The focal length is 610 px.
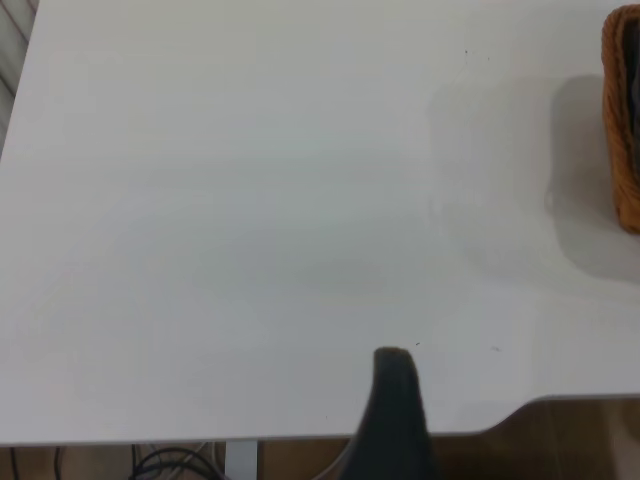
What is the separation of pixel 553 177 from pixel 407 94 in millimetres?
152

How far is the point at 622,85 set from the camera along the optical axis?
482mm

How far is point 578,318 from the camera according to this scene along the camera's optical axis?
48.8cm

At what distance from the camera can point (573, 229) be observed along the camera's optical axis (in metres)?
0.519

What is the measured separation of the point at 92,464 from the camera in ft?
3.669

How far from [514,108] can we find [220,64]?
11.03 inches

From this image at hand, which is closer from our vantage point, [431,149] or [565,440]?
[431,149]

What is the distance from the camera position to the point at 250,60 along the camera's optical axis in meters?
0.594

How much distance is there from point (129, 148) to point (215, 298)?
168mm

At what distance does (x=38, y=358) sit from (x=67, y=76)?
27.3cm

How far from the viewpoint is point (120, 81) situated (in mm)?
585

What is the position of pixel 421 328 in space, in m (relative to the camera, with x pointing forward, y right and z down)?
(0.486, 0.075, 0.065)

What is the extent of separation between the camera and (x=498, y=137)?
55.6 centimetres

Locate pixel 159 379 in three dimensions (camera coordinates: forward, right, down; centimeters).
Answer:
(47.1, -12.8, 10.1)

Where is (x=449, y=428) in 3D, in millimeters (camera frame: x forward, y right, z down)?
(456, 91, 134)

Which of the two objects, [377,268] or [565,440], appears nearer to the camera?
[377,268]

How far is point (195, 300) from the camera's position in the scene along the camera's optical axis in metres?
0.496

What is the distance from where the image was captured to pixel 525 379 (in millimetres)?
469

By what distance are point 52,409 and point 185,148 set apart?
243mm

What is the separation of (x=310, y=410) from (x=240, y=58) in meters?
0.341

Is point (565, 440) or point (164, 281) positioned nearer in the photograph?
point (164, 281)
